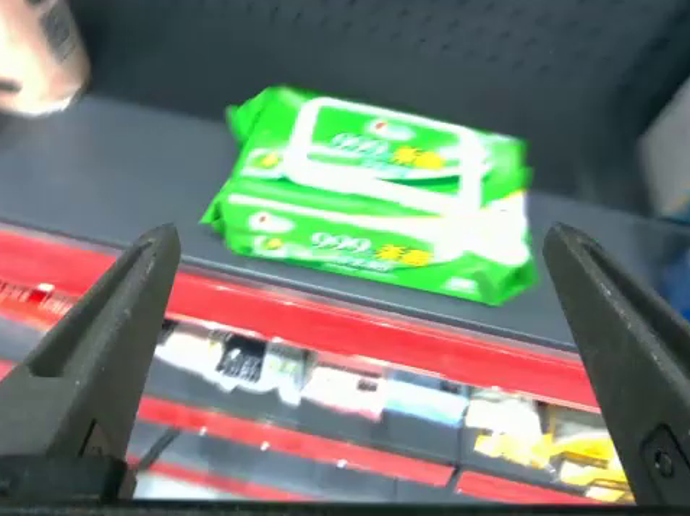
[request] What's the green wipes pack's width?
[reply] Roughly 110 mm.
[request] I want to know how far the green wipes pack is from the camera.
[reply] Depth: 273 mm.
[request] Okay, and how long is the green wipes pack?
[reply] 175 mm end to end.
